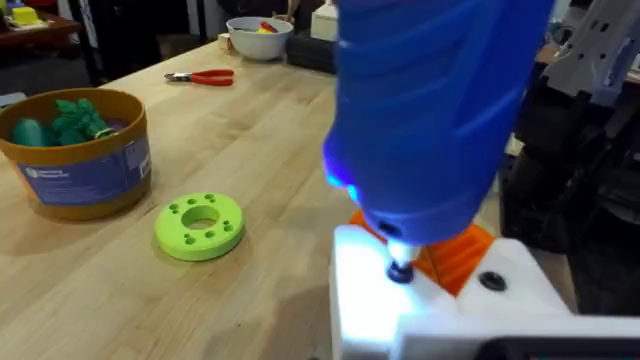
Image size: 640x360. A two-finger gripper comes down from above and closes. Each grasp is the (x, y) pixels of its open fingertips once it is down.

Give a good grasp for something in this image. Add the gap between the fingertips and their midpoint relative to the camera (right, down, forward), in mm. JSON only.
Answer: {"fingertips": [[198, 276], [199, 224]], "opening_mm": 72, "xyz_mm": [-119, 65, 366]}

